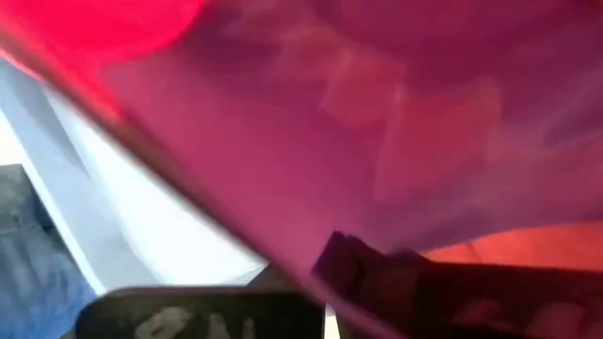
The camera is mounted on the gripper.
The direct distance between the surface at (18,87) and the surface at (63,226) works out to 9.8 cm.
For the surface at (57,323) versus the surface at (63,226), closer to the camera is the surface at (63,226).
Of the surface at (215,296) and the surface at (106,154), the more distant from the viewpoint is the surface at (106,154).
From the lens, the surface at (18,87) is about 19.8 cm away.
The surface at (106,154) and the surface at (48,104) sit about 6.2 cm from each other.
